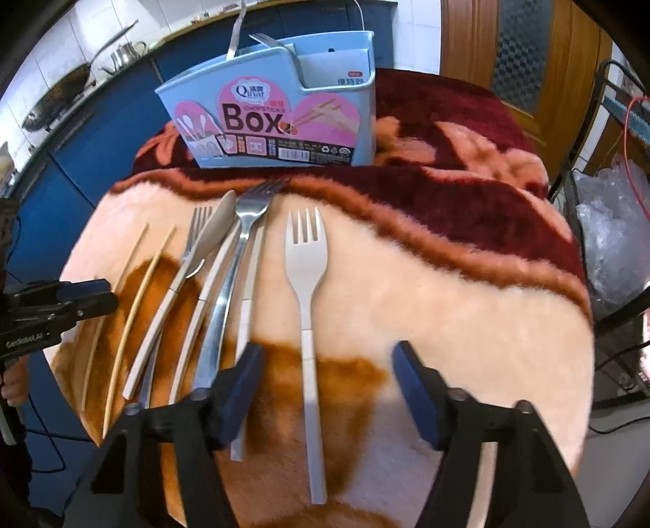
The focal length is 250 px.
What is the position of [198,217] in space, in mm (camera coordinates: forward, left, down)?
(172, 99, -50)

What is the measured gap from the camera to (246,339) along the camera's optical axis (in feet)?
0.409

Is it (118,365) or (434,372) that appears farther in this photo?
(118,365)

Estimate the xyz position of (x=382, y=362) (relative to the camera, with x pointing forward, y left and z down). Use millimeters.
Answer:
(116, -28, 39)

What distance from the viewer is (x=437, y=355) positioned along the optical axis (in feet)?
0.369

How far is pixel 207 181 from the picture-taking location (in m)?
0.204

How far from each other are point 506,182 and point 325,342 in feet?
0.691

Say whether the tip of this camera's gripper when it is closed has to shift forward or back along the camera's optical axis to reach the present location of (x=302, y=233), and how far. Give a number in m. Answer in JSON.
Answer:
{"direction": "forward", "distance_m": 0.027}

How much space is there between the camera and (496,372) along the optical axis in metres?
0.102

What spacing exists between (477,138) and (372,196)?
14.9cm

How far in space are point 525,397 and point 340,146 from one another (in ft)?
0.688

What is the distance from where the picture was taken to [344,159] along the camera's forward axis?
0.183 m

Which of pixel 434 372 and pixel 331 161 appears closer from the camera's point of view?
pixel 434 372

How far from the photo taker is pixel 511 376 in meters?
0.099

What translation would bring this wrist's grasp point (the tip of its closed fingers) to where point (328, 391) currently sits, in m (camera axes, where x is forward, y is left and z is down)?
(-0.016, 0.000, 0.017)

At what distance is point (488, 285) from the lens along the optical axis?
0.405 ft

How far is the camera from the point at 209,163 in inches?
8.49

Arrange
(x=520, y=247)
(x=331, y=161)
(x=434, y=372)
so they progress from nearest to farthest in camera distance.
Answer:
(x=434, y=372)
(x=520, y=247)
(x=331, y=161)

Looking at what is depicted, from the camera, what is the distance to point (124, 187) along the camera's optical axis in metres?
0.250

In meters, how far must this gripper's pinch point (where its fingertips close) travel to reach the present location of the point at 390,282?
0.050

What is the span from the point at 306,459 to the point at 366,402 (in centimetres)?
4.2

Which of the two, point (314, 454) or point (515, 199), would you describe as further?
point (515, 199)

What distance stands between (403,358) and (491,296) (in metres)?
0.071

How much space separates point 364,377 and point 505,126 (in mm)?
320

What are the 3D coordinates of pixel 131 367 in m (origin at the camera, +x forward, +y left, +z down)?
(0.131, 0.139, 0.061)

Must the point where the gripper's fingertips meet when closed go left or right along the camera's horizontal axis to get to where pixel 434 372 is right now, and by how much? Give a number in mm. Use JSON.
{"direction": "right", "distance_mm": 41}

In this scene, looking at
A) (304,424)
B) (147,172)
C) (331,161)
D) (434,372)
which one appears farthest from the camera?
(147,172)
